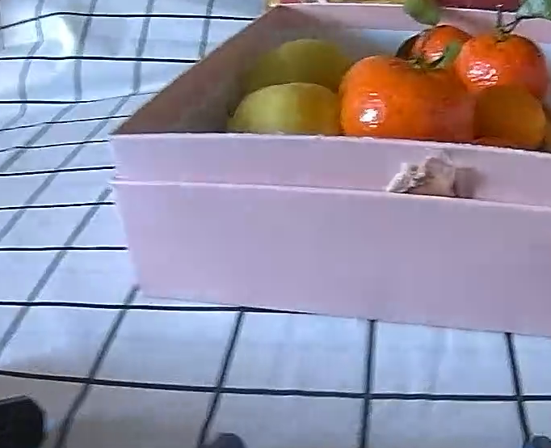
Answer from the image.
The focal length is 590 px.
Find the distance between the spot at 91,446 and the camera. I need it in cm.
Around 17.5 centimeters.
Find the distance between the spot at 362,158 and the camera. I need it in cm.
Around 17.8 centimeters.
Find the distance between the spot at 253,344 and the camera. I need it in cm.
Around 20.6 centimeters.
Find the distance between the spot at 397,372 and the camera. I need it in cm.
Around 18.7 centimeters.
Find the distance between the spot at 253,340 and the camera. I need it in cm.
Around 20.8 centimeters.
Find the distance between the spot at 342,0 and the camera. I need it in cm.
Around 36.4 centimeters.
